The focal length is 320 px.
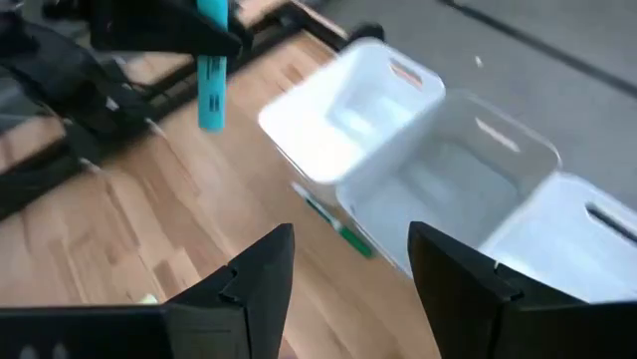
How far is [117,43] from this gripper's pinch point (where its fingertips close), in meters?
0.180

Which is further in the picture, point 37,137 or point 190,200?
point 37,137

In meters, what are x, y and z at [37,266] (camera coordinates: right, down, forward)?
(-0.380, 0.114, 0.421)

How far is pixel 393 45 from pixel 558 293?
1.945 meters

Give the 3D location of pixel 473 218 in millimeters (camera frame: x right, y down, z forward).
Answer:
(171, 44, 370)

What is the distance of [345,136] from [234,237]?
0.201 meters

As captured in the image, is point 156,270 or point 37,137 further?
point 37,137

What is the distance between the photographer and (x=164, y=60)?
59.4cm

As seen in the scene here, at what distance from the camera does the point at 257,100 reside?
516 mm

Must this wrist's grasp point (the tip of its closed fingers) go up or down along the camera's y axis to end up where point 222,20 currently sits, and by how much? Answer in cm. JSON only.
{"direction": "up", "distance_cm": 11.3}

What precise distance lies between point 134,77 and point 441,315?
2.178ft

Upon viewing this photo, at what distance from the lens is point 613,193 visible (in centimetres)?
125.3

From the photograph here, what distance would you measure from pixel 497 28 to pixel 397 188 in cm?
183.1

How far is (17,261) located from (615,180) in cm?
178.5

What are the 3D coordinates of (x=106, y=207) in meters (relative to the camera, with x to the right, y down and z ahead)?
(-0.308, 0.039, 0.452)

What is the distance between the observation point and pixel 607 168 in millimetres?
1302

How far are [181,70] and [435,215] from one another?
0.475 m

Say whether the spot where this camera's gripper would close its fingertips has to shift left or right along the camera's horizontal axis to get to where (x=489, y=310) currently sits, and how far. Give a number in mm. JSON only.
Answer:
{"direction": "right", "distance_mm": 22}

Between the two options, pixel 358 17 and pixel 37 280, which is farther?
pixel 358 17

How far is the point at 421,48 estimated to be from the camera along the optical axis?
1774 mm

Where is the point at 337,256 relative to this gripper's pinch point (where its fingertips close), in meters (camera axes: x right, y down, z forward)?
(0.004, 0.070, 0.264)

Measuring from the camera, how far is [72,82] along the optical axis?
408 millimetres

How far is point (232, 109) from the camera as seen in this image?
0.514 m

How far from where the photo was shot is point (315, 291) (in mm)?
358

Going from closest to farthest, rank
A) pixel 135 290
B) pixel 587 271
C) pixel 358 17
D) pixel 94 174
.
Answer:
pixel 587 271 < pixel 135 290 < pixel 94 174 < pixel 358 17

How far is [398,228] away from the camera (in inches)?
14.86

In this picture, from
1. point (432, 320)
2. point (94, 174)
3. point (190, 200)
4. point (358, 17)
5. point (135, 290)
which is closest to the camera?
point (432, 320)
